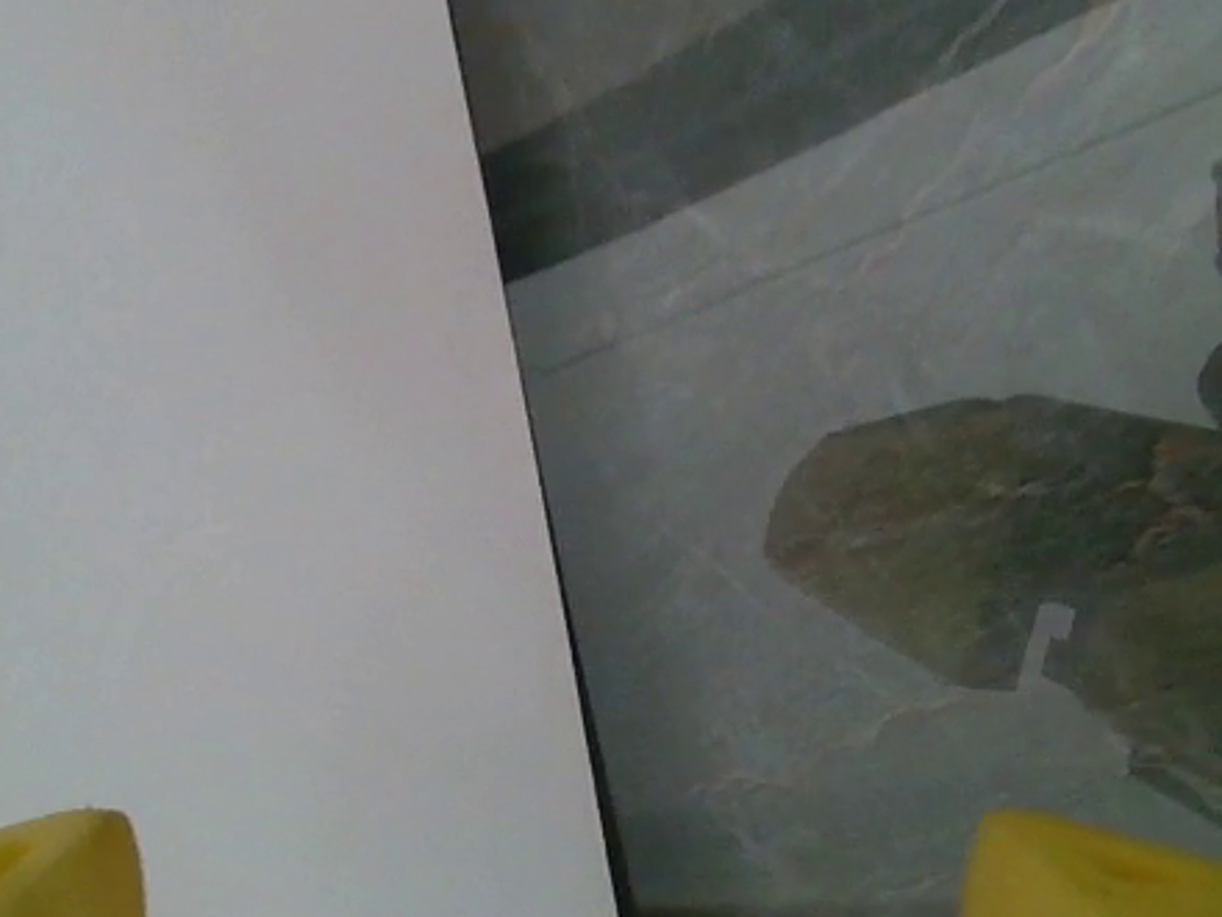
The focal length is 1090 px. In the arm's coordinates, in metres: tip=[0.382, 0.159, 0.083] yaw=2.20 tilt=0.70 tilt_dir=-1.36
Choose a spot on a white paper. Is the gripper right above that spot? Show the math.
White paper: pixel (70, 354)
Where the gripper would land: (843, 652)
Gap right in the image ~ -0.143 m
Gap up in the image ~ 0.033 m
Image right, in the arm's axes = (cos(yaw), sin(yaw)) = (cos(2.20), sin(2.20)) = (-0.589, 0.808)
Image up, in the arm's axes = (-sin(yaw), cos(yaw)) = (-0.808, -0.589)
Move = gap right * image right + gap up * image up = -0.143 * (-0.589, 0.808) + 0.033 * (-0.808, -0.589) = (0.058, -0.135) m
Target = tip + move = (0.382, 0.159) + (0.058, -0.135) = (0.440, 0.024) m
Distance to move = sqrt(0.058**2 + (-0.135)**2) = 0.147 m
Lined up (within 0.02 m)? 0.147 >= 0.02, so no
